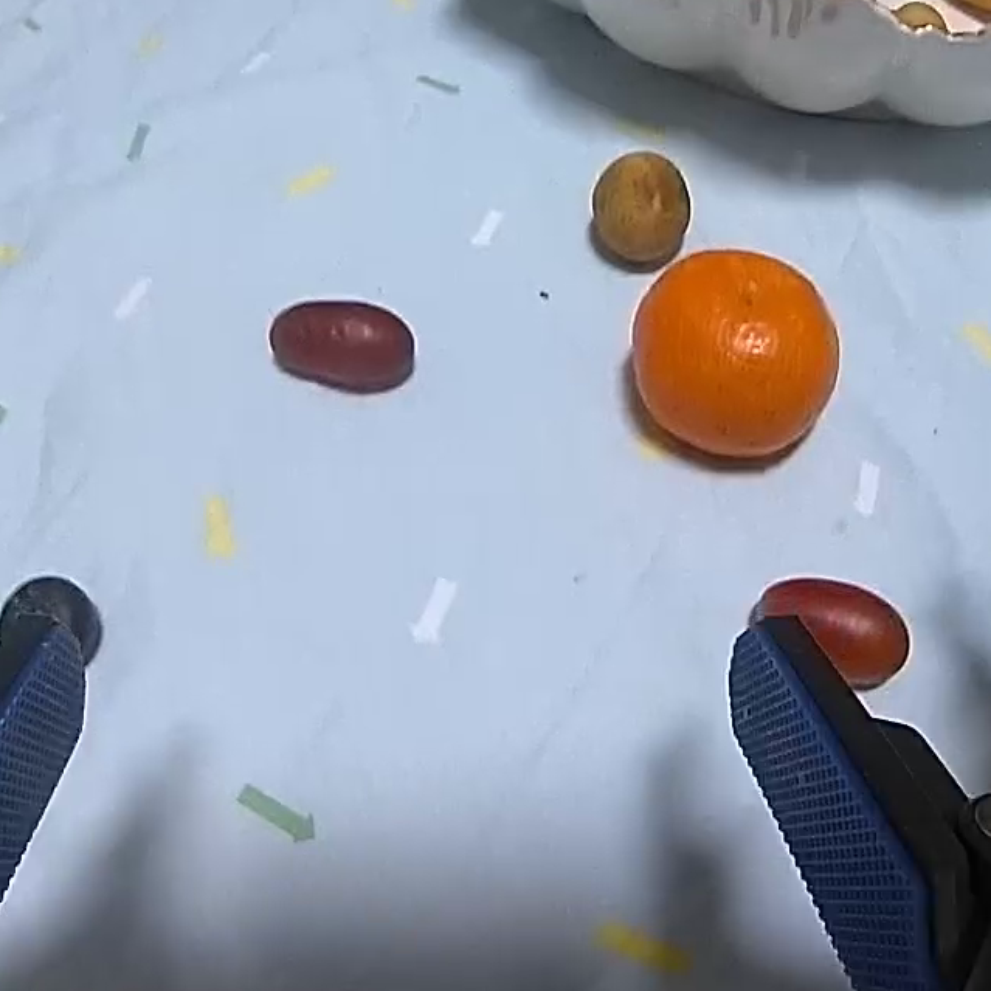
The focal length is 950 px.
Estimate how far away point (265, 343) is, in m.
0.232
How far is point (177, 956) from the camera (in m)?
0.140
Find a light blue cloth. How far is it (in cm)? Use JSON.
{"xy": [264, 92], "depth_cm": 30.4}
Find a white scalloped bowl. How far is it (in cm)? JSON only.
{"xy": [822, 61], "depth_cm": 22.0}
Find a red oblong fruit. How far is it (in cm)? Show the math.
Location: (341, 345)
Opposite edges: (268, 342), (416, 352)
Size in pixels = √((416 − 268)² + (352 − 342)²) = 148 px
Real size ≈ 3.5 cm
Distance from the camera = focal length × real size / size in pixels = 950 × 3.5 / 148 = 22.5 cm
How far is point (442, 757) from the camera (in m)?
0.162
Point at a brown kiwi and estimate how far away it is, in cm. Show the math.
Location: (639, 208)
Opposite edges: (637, 270), (644, 151)
Size in pixels = √((644 − 637)² + (270 − 151)²) = 119 px
Real size ≈ 3.0 cm
Distance from the camera = focal length × real size / size in pixels = 950 × 3.0 / 119 = 23.9 cm
